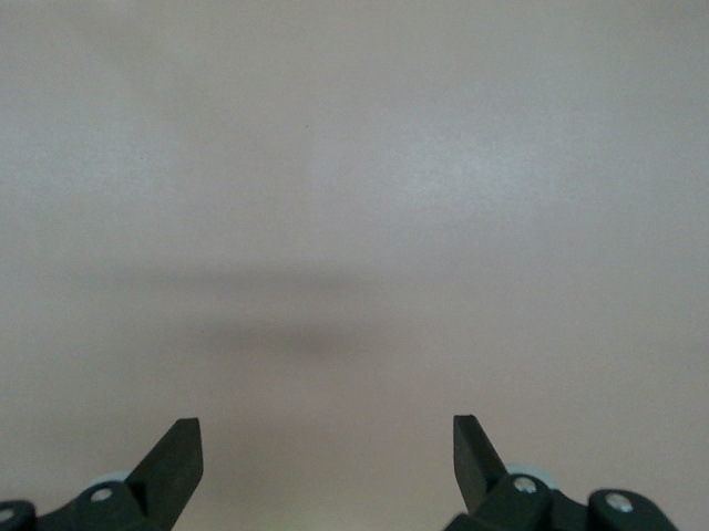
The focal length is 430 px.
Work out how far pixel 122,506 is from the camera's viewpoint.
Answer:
0.101 m.
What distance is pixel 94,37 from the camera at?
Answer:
0.580 m.
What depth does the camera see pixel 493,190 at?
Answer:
0.581 m.
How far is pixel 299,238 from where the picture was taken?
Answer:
0.602 m.
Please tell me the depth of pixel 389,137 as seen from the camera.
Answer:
0.579 m.
